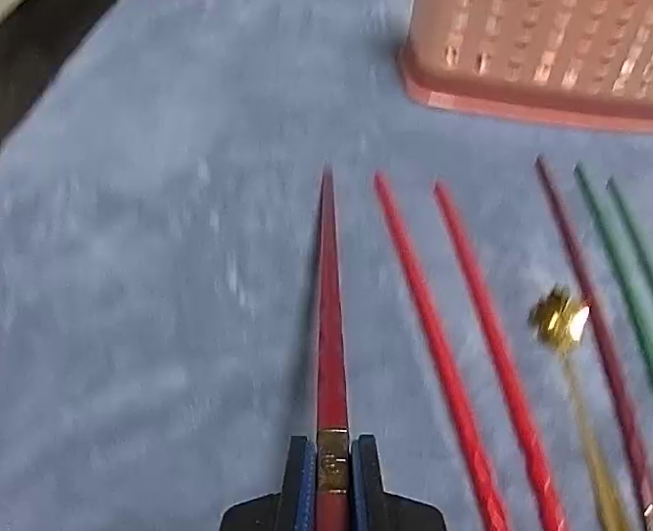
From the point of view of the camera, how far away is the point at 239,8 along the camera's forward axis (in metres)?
0.42

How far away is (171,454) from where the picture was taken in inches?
8.31

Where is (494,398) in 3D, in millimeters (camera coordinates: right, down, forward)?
(69, 54, 235)

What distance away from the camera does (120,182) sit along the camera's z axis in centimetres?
29.7

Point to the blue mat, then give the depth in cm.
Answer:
(96, 288), 25.6 cm

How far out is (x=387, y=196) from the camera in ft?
0.98

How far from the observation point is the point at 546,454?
22.1 cm

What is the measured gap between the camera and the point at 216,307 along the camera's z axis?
254 millimetres

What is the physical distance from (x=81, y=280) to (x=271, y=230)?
0.09 metres

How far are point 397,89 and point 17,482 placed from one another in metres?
0.30

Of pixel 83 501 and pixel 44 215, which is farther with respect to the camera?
pixel 44 215

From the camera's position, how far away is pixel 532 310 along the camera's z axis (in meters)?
0.26

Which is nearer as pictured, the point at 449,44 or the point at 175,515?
the point at 175,515

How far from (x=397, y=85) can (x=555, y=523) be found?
10.62 inches

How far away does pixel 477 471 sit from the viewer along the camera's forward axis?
0.21 m

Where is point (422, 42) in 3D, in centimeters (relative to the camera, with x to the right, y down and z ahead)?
(5.6, -13.1, 33.6)

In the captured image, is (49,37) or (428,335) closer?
(428,335)

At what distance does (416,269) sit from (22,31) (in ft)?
1.22
